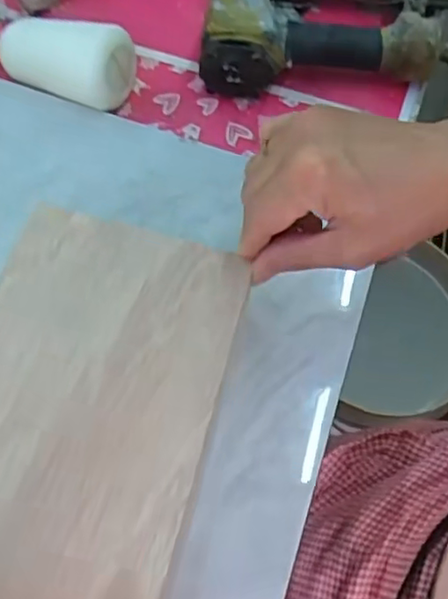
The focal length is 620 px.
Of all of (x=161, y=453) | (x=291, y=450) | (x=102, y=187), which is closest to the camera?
(x=161, y=453)

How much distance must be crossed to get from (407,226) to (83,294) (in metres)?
0.167

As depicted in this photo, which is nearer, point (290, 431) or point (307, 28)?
point (290, 431)

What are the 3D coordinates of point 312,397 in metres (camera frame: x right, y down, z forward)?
(0.057, 0.062, 0.400)

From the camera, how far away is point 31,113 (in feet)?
1.566

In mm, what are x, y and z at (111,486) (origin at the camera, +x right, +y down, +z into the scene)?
(-50, 83, 292)

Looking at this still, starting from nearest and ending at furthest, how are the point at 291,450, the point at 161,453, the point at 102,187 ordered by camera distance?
the point at 161,453 → the point at 291,450 → the point at 102,187

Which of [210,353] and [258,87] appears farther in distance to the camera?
[258,87]

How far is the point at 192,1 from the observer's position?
0.554 metres

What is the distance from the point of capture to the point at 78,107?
0.483 metres

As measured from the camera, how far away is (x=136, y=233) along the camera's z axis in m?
0.342

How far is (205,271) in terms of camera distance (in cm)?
33.1

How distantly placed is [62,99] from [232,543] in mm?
348

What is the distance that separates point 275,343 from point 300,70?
0.238 metres

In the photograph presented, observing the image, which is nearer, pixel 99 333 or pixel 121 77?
pixel 99 333

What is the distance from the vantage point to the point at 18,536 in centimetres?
28.2

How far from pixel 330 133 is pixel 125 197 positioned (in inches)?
8.56

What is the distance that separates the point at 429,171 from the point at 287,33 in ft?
0.881

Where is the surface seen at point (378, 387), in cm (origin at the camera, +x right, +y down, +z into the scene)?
(18.0, 10.1, 71.4)

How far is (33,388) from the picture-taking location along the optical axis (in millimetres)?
301

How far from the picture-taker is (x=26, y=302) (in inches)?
12.54

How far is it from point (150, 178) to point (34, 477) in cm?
24.2

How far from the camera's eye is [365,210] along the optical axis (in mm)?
278
